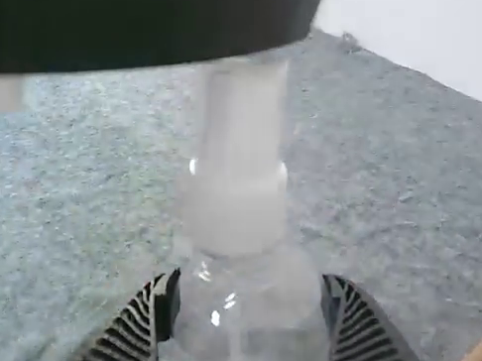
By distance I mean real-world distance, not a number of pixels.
Measured point to point, the point at 141,332 and the point at 15,232 are 0.236 metres apart.
When the point at 89,13 and the point at 146,121 are compared by camera distance, the farther is the point at 146,121.
The camera is separated from the point at 67,233 by 0.298 metres.
With the point at 141,332 set to zero depth, the point at 162,107 sits at 0.294 metres.
From the camera's viewpoint, the farther of the point at 112,349 and the point at 15,232 is the point at 15,232.
